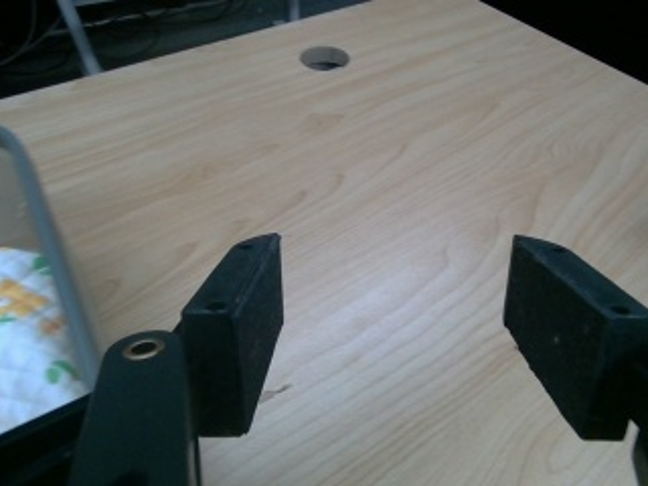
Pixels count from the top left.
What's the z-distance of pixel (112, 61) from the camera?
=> 163.3 centimeters
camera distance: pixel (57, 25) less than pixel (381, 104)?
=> no
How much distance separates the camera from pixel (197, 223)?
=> 29.9 centimeters
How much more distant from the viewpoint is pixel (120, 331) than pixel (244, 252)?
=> 15.6 centimeters
